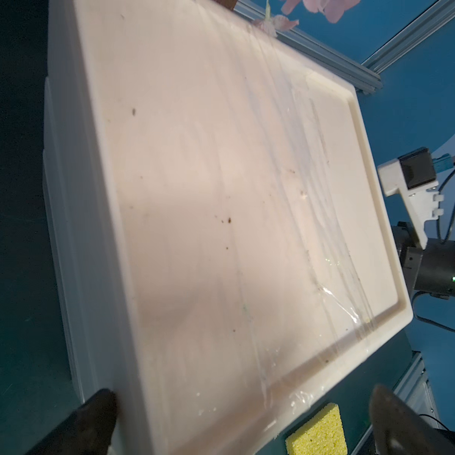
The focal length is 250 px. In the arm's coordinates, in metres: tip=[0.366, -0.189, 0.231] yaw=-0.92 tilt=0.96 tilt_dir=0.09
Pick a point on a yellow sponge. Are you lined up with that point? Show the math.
Yellow sponge: pixel (319, 438)
Going straight down, the gripper lands at: (242, 388)
Gap right in the image ≈ 0.304 m
Gap up in the image ≈ -0.132 m
Image right, in the arm's axes = (cos(yaw), sin(yaw)) = (cos(-0.92), sin(-0.92)) = (0.606, -0.796)
Image up, in the arm's axes = (-sin(yaw), cos(yaw)) = (0.796, 0.606)
Move = gap right × image right + gap up × image up = 0.304 × (0.606, -0.796) + (-0.132) × (0.796, 0.606) = (0.079, -0.322) m
New position = tip + move = (0.366, -0.189) + (0.079, -0.322) = (0.445, -0.511) m
Distance to move = √(0.079² + (-0.322)²) = 0.332 m
Lined up (within 0.02 m)? 0.332 ≥ 0.02, so no
